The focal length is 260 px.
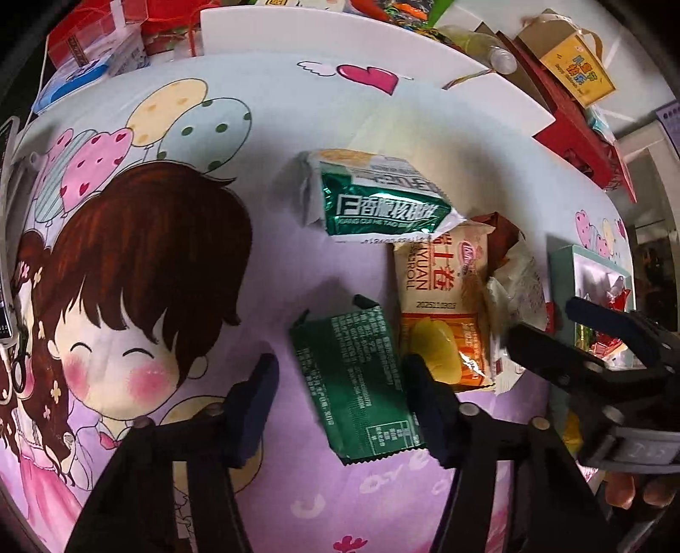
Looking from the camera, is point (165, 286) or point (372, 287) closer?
point (165, 286)

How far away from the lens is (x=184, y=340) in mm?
107

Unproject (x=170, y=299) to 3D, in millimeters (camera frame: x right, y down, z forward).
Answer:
(-81, 4, 107)

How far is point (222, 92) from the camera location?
4.84 inches

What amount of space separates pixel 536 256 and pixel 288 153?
21.4cm

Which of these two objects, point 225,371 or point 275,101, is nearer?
point 225,371

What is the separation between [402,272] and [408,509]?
0.16 meters

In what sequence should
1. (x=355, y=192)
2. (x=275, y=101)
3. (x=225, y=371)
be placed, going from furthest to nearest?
(x=275, y=101) → (x=225, y=371) → (x=355, y=192)

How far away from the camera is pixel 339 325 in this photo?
108mm

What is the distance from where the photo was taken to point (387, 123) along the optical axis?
0.15 metres

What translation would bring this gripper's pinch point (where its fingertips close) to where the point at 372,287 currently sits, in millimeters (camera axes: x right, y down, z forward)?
(18, -37, 5)

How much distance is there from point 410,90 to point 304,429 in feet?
0.84

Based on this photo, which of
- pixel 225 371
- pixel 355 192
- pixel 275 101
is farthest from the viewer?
pixel 275 101

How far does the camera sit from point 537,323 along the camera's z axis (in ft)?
0.38

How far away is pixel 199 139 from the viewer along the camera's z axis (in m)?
0.12

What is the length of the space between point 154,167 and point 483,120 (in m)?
0.28

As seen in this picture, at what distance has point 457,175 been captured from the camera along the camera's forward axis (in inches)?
6.42

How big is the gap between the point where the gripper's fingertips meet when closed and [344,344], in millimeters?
27

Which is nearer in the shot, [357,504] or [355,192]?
[355,192]

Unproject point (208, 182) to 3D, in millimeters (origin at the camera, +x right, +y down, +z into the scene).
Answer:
(-69, -58, 117)

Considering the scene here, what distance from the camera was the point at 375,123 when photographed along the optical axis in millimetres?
149

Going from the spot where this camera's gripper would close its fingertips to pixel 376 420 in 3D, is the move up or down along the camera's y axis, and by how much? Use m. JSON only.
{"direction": "down", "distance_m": 0.021}

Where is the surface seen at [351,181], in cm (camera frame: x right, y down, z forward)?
(0.5, -4.1, 9.0)

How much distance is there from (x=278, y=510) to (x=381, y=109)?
0.27m

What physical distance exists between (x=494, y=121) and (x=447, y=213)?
21.2 cm

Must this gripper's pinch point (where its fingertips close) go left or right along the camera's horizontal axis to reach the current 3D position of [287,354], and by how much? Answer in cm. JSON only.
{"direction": "left", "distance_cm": 2.4}

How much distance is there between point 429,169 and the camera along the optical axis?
6.13 inches
